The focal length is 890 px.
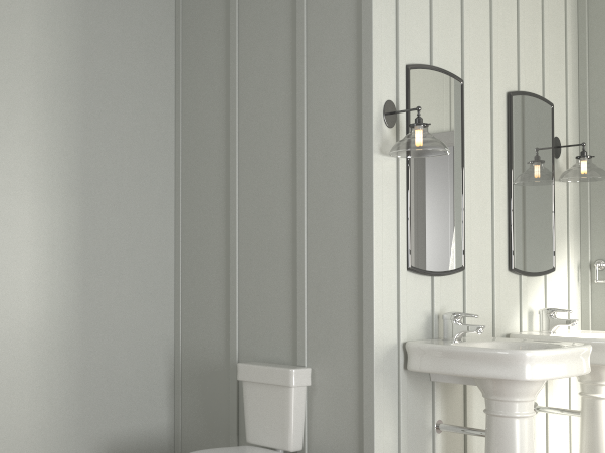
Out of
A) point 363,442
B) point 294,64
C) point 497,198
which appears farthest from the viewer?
point 497,198

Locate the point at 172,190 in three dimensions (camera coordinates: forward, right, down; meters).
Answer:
(4.31, -0.63, -0.18)

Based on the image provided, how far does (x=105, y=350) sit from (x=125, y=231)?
56 cm

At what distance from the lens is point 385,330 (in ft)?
11.8

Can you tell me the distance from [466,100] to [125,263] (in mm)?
1691

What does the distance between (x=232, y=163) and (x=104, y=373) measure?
112cm

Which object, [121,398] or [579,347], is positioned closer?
[579,347]

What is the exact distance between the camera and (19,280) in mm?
3635

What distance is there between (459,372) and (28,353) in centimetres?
175

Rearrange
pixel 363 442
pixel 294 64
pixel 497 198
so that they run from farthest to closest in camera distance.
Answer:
pixel 497 198 > pixel 294 64 > pixel 363 442

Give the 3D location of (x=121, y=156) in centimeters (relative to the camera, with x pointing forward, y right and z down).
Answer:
(408, -84, -33)

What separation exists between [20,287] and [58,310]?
0.72 ft

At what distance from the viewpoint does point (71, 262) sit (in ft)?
12.6

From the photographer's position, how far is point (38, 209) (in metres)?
3.72

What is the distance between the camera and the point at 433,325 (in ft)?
12.6

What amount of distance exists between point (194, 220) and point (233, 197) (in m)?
0.29

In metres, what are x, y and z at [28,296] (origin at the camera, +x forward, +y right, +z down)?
(3.67, -1.16, 0.30)

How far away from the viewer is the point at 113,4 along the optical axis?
408cm

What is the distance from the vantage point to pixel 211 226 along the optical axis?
4.15m

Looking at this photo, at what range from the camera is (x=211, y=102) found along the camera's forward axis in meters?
4.18

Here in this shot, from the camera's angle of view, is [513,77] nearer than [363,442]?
No

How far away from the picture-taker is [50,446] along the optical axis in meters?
3.72
